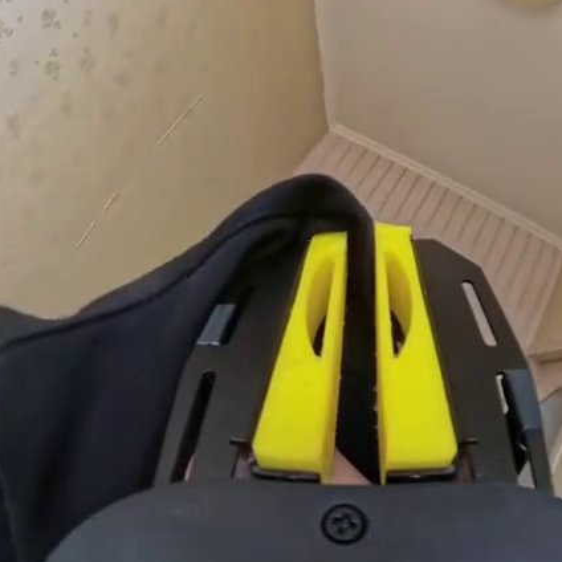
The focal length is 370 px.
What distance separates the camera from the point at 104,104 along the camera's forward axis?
46.14 inches

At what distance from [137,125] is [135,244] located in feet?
1.931

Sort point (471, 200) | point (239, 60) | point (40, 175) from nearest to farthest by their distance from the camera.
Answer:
point (40, 175) → point (239, 60) → point (471, 200)

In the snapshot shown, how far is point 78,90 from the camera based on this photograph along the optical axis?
1059 mm

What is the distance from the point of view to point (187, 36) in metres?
1.253

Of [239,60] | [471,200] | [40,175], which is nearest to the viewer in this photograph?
[40,175]

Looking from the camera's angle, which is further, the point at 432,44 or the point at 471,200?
the point at 471,200

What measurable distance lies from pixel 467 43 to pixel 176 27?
1333mm

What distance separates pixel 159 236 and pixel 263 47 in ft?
3.493

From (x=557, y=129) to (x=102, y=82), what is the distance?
84.23 inches

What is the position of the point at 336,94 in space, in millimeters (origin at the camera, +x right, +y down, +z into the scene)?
(341, -1265, 2331)

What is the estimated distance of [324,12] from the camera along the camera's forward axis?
1.707 metres

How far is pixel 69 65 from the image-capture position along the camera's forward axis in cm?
97.3

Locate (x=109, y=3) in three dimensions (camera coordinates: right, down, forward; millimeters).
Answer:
(-591, -830, 927)

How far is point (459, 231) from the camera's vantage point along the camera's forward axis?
251.3 cm

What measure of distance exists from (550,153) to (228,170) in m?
1.874

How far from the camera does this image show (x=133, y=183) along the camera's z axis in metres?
1.519

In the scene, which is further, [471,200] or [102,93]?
[471,200]

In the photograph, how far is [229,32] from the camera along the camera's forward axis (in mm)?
1399

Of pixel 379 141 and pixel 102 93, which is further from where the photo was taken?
pixel 379 141

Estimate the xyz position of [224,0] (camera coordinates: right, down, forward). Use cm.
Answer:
(-28.2, -110.5, 125.2)

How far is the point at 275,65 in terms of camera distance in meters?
1.774

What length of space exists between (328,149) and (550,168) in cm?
161.5
